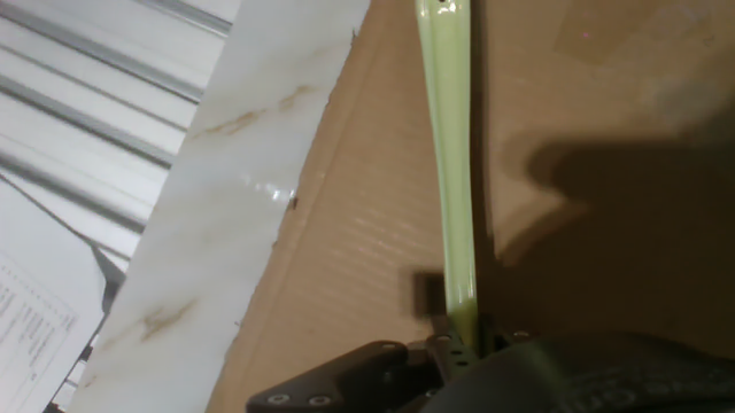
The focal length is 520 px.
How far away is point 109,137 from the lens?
12.95 inches

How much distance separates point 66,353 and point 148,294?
0.068m

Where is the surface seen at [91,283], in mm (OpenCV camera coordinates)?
(-179, 48, 330)

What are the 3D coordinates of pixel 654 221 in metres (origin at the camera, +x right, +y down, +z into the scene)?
(0.155, 0.007, 0.290)

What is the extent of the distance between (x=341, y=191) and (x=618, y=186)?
0.157 metres

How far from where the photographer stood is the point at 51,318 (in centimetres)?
33.3

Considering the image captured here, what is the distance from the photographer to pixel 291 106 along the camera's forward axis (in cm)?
31.5

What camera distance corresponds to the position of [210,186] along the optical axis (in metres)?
0.322

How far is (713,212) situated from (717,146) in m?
0.037

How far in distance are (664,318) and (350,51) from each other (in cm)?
23.5

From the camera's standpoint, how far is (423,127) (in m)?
0.303

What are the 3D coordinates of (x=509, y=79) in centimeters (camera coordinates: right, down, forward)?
(7.7, -7.4, 29.7)

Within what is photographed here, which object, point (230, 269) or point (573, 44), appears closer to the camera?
point (573, 44)

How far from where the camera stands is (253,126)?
12.53 inches

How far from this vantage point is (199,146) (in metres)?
0.322

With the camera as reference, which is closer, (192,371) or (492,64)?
(492,64)

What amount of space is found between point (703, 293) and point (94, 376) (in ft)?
1.202

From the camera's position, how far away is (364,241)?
30.7 centimetres

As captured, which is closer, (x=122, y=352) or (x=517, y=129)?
(x=517, y=129)

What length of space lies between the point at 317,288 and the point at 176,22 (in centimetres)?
18.6

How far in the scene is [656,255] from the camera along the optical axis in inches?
11.43
